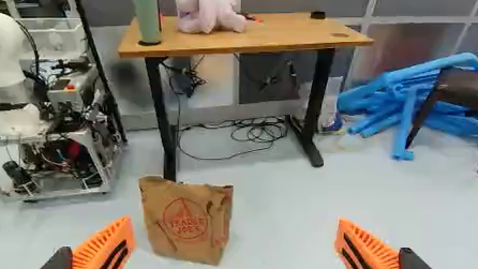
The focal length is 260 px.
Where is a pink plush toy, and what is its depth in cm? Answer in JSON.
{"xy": [208, 10], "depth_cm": 107.5}
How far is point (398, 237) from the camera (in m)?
1.178
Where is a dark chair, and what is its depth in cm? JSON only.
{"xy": [475, 95], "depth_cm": 133.8}
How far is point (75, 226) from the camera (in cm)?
117.0
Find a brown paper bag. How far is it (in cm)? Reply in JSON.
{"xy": [188, 220], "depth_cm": 101.8}
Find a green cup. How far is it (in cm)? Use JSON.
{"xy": [147, 14], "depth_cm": 98.0}
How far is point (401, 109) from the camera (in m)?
1.827
